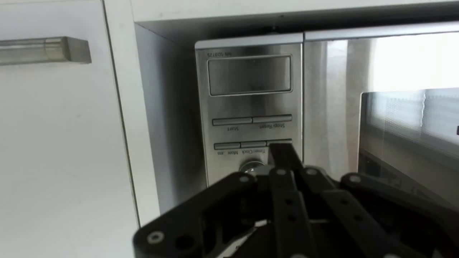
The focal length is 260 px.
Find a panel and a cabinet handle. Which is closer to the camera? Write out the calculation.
Panel: at (251, 106), depth ~ 21.9 cm
Cabinet handle: at (66, 50), depth ~ 17.0 cm
Comparison: 17.0 < 21.9
Closer: cabinet handle
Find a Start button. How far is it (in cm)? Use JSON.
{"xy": [232, 122], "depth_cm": 22.2}
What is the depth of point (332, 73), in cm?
21.5
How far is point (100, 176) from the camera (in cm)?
21.8
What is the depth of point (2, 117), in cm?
20.5
